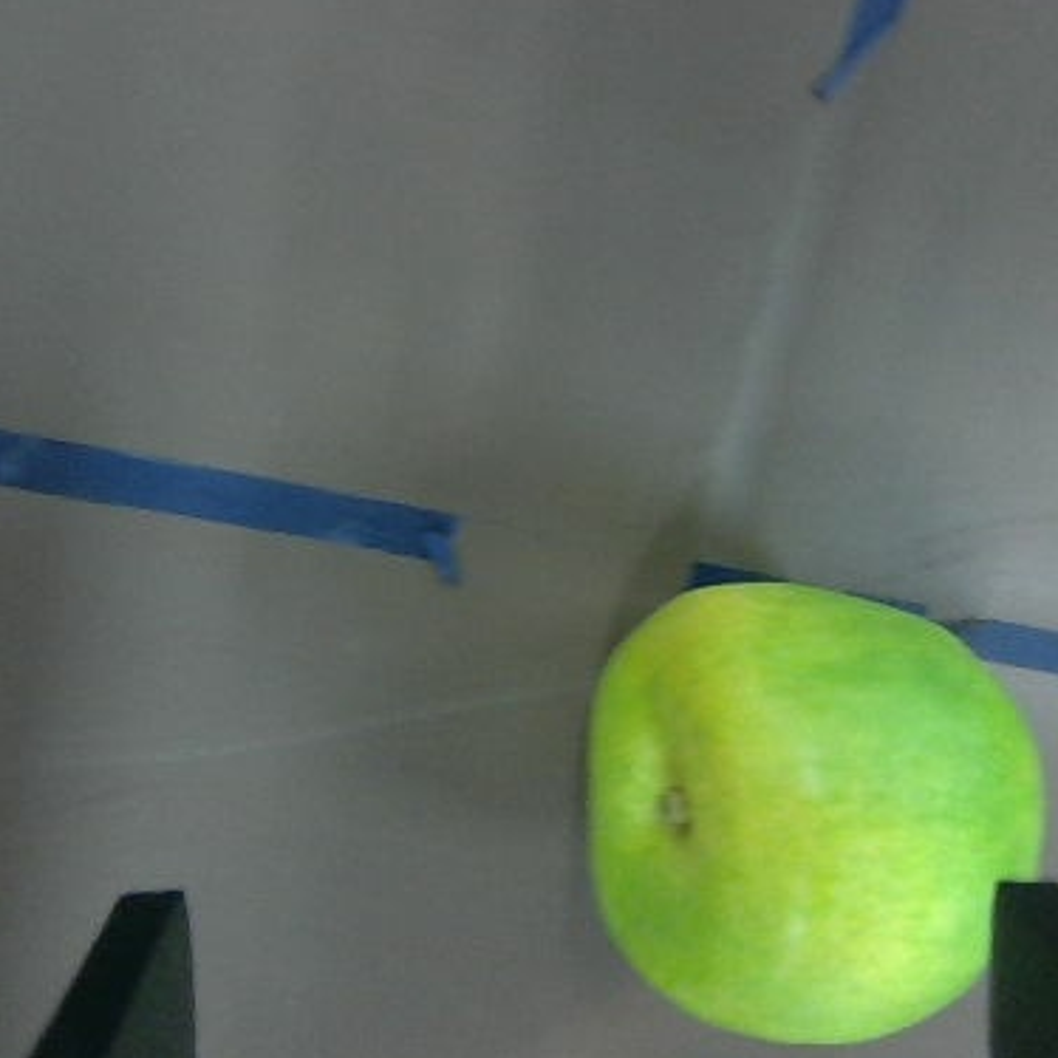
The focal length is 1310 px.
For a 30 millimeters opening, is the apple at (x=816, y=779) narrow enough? Nope.
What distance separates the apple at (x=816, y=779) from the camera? Approx. 20.8 centimeters.
